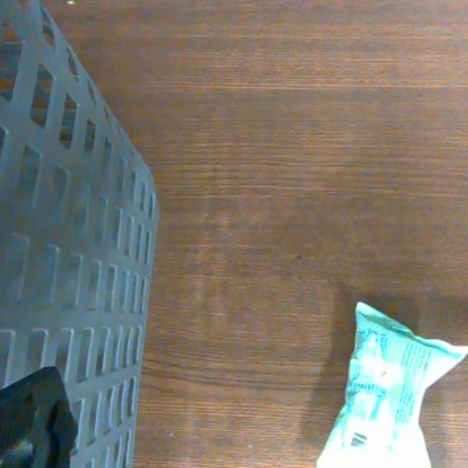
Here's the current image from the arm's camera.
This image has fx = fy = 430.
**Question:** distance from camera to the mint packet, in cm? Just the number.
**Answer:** 30.8

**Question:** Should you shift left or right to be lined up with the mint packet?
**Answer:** right

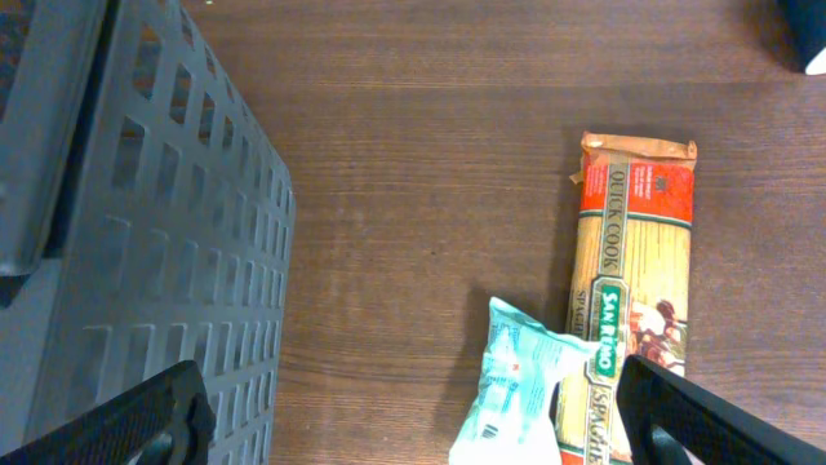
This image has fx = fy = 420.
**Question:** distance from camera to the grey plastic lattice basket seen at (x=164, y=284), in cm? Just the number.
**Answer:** 17.1

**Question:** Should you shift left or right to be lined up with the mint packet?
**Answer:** right

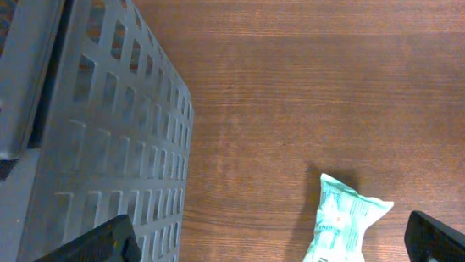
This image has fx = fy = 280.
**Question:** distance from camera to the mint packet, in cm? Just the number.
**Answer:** 30.8

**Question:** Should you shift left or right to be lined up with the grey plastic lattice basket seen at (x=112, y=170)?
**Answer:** left

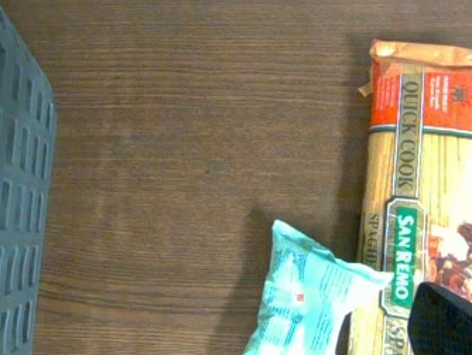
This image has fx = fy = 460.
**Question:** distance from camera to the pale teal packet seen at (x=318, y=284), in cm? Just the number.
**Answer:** 30.8

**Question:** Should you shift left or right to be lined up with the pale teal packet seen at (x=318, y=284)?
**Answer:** right

